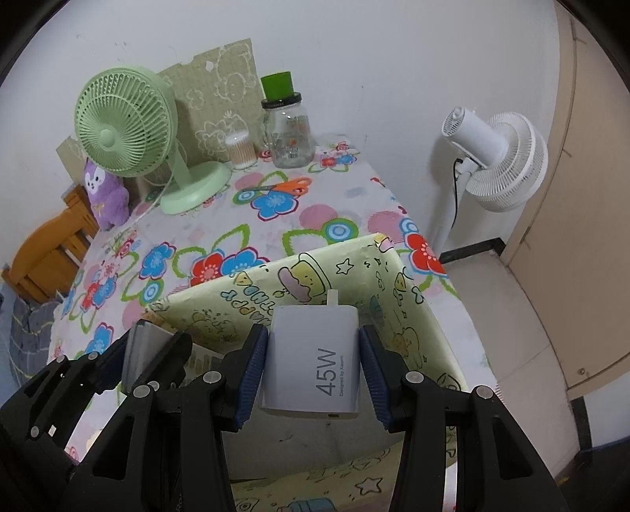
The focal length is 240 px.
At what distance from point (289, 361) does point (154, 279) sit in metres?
0.313

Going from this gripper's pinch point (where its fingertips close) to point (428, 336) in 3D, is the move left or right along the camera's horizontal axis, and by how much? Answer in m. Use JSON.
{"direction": "right", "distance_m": 0.066}

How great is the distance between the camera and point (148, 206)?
471 millimetres

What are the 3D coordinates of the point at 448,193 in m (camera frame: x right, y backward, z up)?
(0.474, -0.723, 0.266)

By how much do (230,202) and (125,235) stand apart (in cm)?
27.6

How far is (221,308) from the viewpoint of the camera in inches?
6.95

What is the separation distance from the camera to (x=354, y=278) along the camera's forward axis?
18.8 cm

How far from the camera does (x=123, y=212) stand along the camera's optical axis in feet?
1.451

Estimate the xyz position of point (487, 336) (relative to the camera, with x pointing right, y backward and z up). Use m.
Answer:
(0.771, -0.840, -0.293)

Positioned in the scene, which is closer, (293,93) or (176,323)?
(176,323)

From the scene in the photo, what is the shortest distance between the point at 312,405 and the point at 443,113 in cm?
73.0

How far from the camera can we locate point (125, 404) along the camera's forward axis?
0.053 metres

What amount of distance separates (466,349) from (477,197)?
0.470m

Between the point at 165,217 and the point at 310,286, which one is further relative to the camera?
the point at 165,217

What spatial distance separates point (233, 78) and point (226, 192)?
0.861ft

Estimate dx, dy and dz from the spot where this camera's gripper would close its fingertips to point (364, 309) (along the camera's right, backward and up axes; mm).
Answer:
(44, -80, 2)

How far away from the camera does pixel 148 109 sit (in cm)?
22.6

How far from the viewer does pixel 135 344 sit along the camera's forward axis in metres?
0.096

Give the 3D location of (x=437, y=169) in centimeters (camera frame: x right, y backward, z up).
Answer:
(39.2, -64.5, 31.5)

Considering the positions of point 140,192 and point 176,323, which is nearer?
point 176,323

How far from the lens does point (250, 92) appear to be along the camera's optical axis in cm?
41.0

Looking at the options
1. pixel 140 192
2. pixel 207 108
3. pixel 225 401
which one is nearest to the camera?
pixel 225 401

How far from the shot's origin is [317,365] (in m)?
0.102

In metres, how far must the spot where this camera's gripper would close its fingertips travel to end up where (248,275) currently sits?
0.066

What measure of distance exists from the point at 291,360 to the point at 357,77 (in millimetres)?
581

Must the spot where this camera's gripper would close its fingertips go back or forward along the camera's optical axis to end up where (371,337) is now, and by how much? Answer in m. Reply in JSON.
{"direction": "back", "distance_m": 0.025}

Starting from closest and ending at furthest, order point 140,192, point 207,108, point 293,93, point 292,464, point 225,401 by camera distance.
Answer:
point 225,401 < point 292,464 < point 293,93 < point 207,108 < point 140,192
